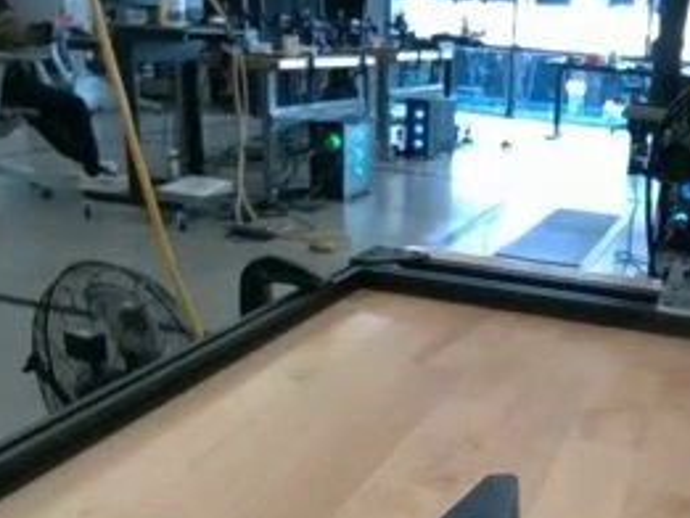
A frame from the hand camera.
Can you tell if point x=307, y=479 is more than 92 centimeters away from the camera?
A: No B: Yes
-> A
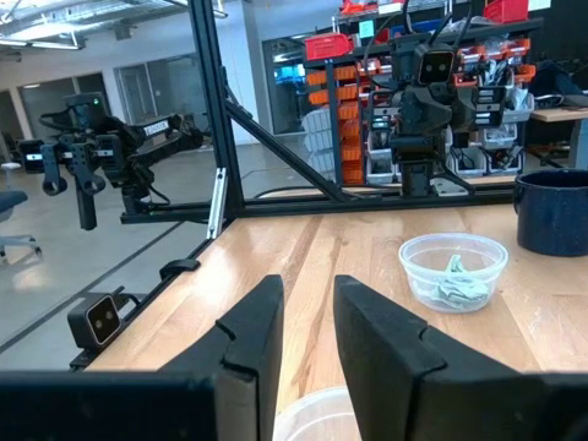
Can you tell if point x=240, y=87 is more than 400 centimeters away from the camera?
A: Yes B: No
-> A
